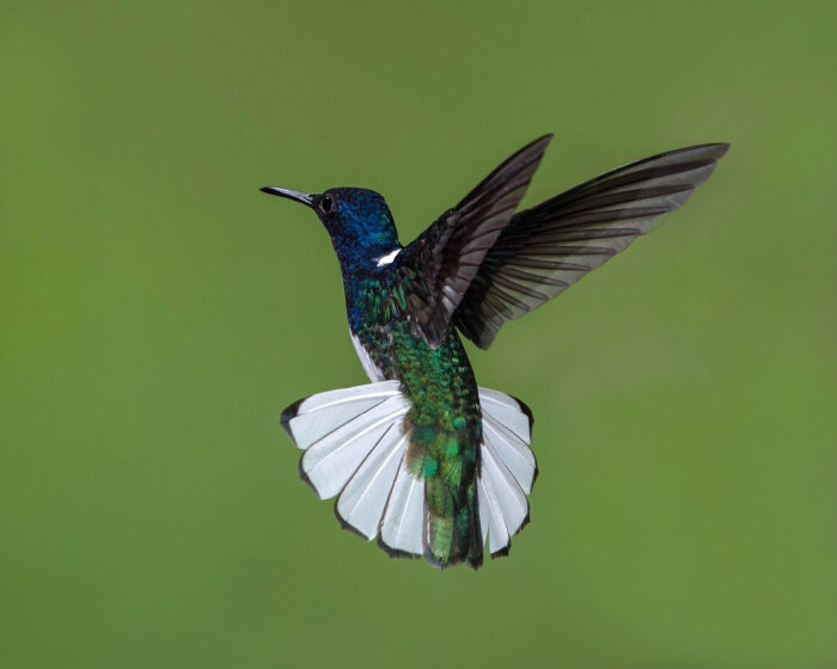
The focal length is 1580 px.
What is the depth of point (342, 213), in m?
0.410
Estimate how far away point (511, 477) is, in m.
0.421
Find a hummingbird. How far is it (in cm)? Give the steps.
Pixel: (422, 368)
Edges: (350, 526), (548, 135)
Apparent size = √((548 − 350)² + (526 − 135)²) = 438 px
Real size ≈ 11.3 cm
Distance from the camera = focal length × real size ÷ apparent size = 1580 × 11.3 ÷ 438 = 40.8 cm
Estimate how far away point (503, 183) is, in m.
0.339
